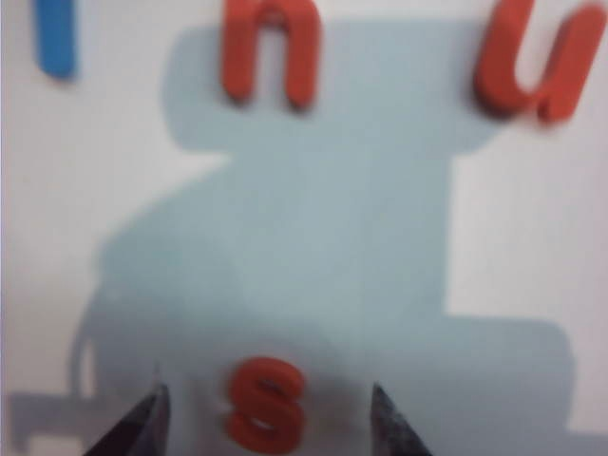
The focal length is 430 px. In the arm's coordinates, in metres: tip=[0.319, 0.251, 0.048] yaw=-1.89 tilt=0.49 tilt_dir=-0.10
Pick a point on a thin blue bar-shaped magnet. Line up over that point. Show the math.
Thin blue bar-shaped magnet: pixel (55, 37)
Where the gripper would land: (280, 371)
Error right in the picture ≈ -0.053 m
Error up in the picture ≈ 0.080 m
Picture right, in the arm's axes = (cos(yaw), sin(yaw)) = (cos(-1.89), sin(-1.89)) = (-0.314, -0.949)
Picture up, in the arm's axes = (-sin(yaw), cos(yaw)) = (0.949, -0.314)
Move = error right × picture right + error up × picture up = -0.053 × (-0.314, -0.949) + 0.080 × (0.949, -0.314) = (0.093, 0.025) m
Goal = tip + move = (0.319, 0.251) + (0.093, 0.025) = (0.412, 0.276) m
Length of the move = √(0.093² + 0.025²) = 0.096 m
Already lined up (within 0.02 m)? 0.096 ≥ 0.02, so no
